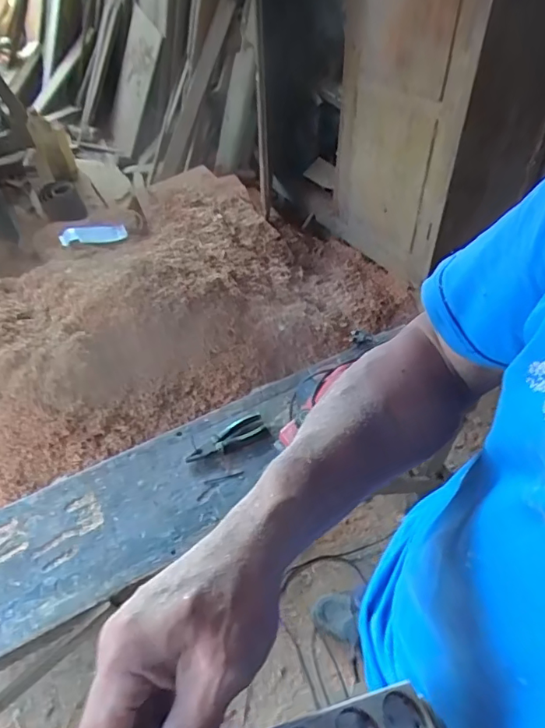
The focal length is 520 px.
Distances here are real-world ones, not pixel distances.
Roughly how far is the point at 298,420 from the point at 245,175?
5.500ft

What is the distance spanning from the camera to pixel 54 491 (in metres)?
1.012

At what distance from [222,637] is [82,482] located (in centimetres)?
87.8

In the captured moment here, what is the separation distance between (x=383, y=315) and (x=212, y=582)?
5.294ft

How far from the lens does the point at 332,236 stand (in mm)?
2060

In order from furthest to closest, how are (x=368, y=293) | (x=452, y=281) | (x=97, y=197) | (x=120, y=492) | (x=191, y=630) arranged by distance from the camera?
1. (x=97, y=197)
2. (x=368, y=293)
3. (x=120, y=492)
4. (x=452, y=281)
5. (x=191, y=630)

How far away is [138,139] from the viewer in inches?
98.09

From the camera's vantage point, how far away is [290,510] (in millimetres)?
282

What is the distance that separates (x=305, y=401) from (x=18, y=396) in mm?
801

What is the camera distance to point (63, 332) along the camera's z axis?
1402 mm

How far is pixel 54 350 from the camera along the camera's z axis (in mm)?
1352

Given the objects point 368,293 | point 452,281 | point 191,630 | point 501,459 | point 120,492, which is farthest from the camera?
point 368,293

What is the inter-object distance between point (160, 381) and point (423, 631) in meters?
1.171

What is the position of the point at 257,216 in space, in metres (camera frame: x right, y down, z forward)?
(-0.058, -0.565, 1.992)

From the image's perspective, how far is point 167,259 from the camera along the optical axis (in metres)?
1.598

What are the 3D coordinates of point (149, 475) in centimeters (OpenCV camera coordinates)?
(-24.5, 22.2, 103.2)

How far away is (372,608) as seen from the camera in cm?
46.4

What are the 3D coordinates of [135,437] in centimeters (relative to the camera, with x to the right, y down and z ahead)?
(-37.3, 20.1, 141.2)

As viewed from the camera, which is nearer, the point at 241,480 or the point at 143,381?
the point at 241,480

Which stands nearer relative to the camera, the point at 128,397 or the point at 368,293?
the point at 128,397

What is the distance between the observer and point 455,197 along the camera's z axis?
1.552 meters

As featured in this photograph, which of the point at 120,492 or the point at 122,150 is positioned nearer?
the point at 120,492

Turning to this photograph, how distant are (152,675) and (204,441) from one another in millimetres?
840
